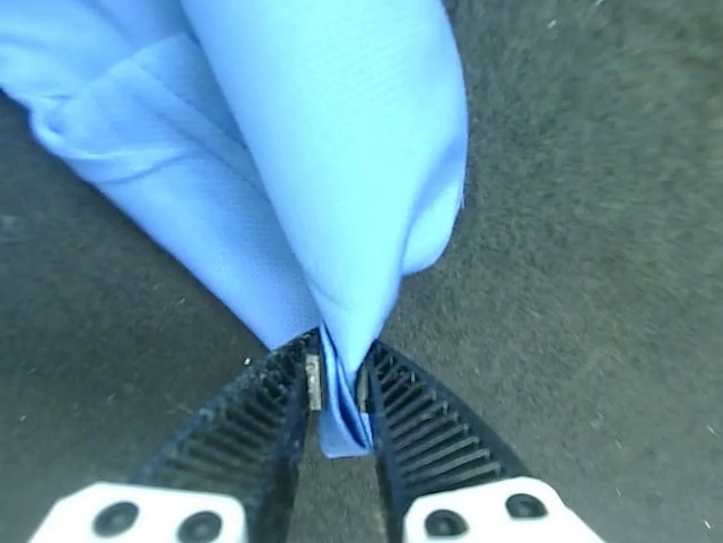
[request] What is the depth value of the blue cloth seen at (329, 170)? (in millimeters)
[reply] Estimated at 113mm.
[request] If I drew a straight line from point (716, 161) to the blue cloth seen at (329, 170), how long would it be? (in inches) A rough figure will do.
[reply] 4in or so.
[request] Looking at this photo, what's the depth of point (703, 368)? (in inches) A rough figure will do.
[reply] 6in.
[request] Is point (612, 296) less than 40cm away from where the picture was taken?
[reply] yep
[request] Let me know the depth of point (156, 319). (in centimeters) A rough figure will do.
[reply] Close to 15cm.
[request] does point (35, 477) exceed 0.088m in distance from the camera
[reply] yep
